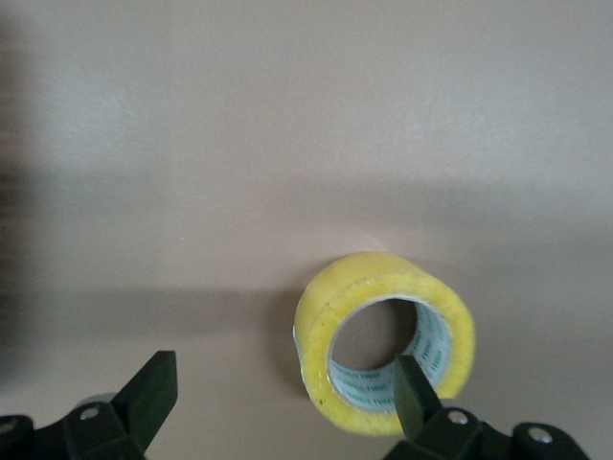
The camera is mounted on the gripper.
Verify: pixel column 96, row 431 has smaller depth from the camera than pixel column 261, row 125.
yes
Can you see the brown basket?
no
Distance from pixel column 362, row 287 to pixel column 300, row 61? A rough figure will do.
143 mm
